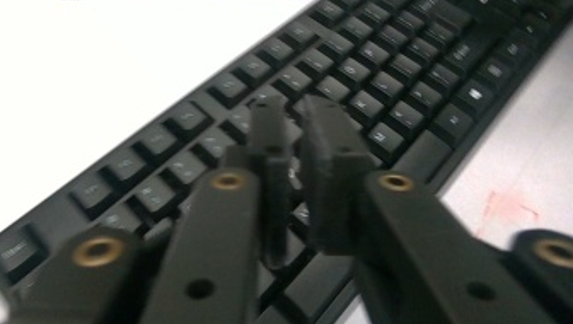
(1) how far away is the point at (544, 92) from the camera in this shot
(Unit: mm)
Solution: approx. 237 mm
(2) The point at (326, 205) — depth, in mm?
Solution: approx. 92 mm
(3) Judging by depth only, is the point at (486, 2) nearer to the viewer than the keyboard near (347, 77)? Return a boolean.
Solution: false
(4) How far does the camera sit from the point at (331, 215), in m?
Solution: approx. 0.093 m
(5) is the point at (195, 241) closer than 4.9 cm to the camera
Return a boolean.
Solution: false
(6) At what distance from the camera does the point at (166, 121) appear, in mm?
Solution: approx. 184 mm
